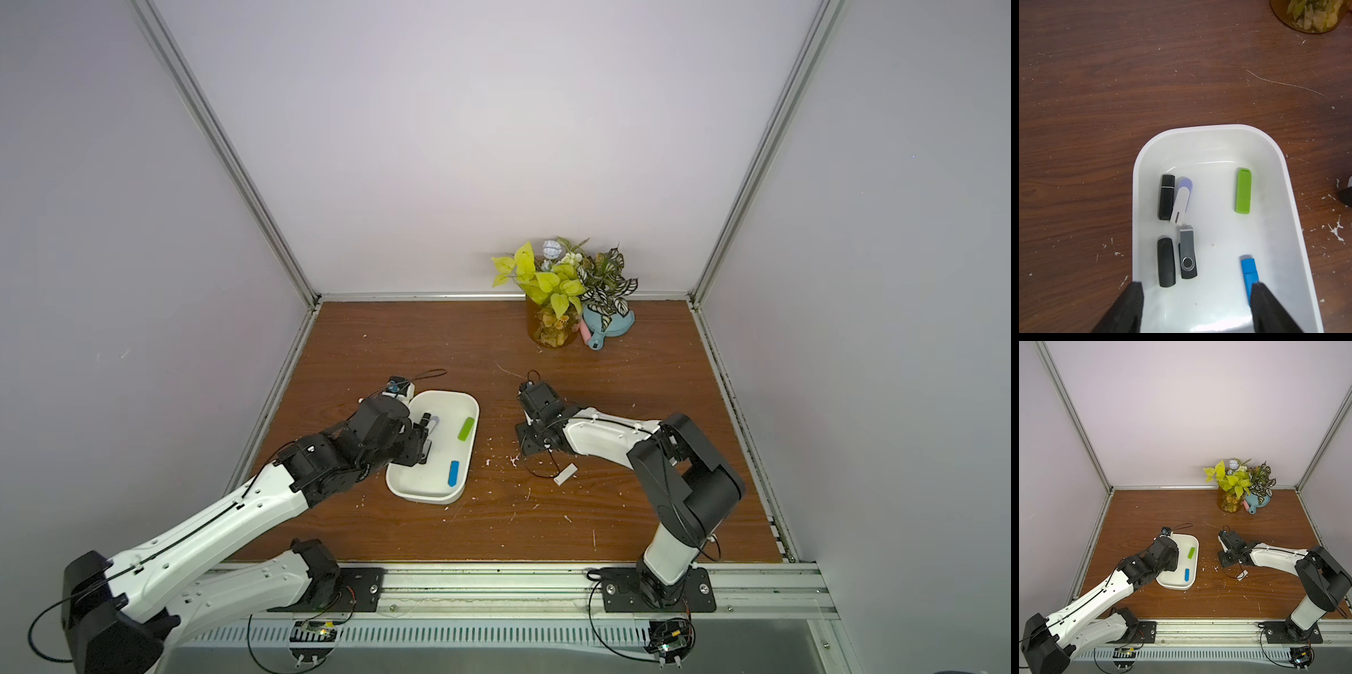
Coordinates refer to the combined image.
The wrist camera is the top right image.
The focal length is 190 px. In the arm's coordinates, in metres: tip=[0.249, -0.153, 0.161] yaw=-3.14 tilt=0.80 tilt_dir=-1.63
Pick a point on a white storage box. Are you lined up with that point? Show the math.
White storage box: pixel (1214, 149)
Where the gripper would land if lowered vertically: (1190, 260)
Gap right in the image ≈ 0.029 m
Gap up in the image ≈ 0.130 m
Image right, in the arm's axes = (cos(yaw), sin(yaw)) = (cos(-3.14), sin(-3.14)) = (-1.000, -0.002)
Image up, in the arm's axes = (-sin(yaw), cos(yaw)) = (0.002, -1.000)
Move = gap right · image right + gap up · image up = 0.029 · (-1.000, -0.002) + 0.130 · (0.002, -1.000) = (-0.029, -0.130) m
New position = tip + move = (0.249, -0.153) + (-0.029, -0.130) = (0.220, -0.283) m
Distance to move = √((-0.029)² + (-0.130)²) = 0.133 m
Lined up (within 0.02 m)? 0.133 ≥ 0.02, so no
